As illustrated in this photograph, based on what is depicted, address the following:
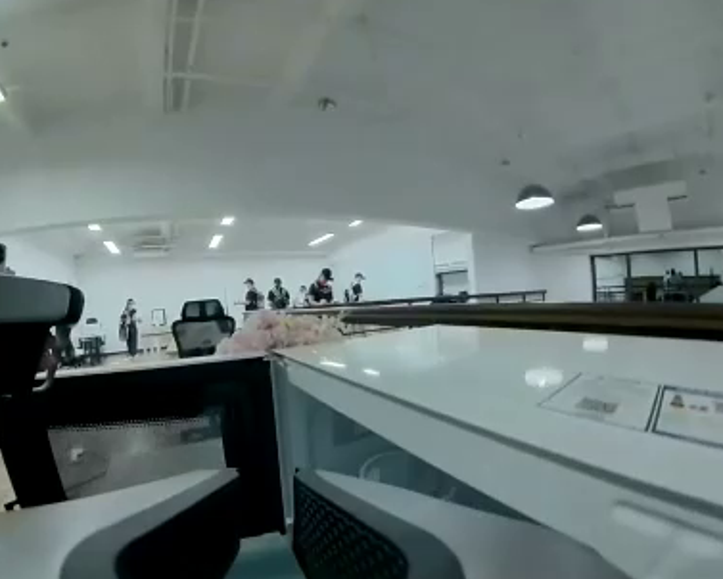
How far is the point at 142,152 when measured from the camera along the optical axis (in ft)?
8.039

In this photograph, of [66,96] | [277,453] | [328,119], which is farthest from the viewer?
[328,119]

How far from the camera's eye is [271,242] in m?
5.076

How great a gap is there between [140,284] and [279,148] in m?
3.289

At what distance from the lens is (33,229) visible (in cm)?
177.4

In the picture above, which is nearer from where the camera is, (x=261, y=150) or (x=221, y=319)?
(x=221, y=319)

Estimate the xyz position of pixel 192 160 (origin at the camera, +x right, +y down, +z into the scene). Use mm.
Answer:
(-1758, -1513, 2768)

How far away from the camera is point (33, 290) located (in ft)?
0.337

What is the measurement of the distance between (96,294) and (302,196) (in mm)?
3908

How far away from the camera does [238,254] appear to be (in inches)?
190.61

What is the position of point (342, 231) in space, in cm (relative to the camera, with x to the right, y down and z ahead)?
(-34.2, -112.2, 566.5)

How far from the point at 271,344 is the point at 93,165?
3.493 m

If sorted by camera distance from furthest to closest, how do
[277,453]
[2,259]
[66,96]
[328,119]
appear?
[328,119]
[66,96]
[277,453]
[2,259]

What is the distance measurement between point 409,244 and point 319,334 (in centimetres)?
604.5

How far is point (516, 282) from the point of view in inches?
255.69

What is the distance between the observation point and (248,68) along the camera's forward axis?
2539 millimetres

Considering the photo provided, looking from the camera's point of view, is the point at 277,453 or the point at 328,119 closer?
the point at 277,453

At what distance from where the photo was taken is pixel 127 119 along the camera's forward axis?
2.328 meters

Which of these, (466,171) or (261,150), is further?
(466,171)

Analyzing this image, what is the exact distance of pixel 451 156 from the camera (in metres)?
4.907

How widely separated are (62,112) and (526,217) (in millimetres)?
7890

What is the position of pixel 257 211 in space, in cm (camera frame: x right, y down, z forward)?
(-115.1, -93.0, 320.9)

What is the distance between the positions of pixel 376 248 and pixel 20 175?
566.7 cm
